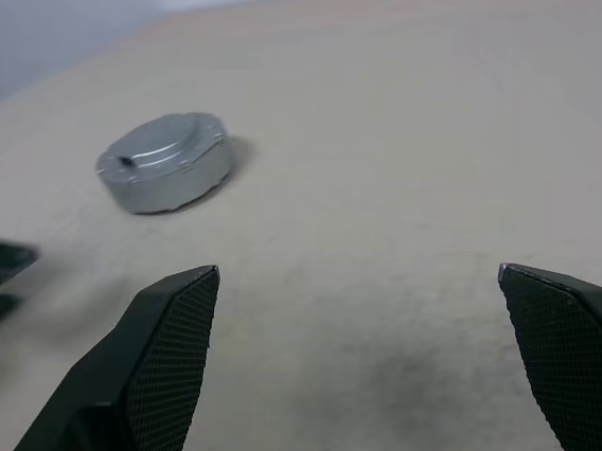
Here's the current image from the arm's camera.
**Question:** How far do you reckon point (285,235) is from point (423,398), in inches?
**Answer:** About 4.3 in, straight-line.

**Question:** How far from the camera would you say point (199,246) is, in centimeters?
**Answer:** Around 24.1 cm.

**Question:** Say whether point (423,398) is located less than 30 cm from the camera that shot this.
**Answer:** yes

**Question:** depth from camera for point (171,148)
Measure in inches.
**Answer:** It's about 10.3 in away.

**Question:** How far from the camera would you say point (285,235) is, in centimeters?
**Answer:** 22.7 cm.

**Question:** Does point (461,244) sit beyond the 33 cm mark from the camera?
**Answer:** no

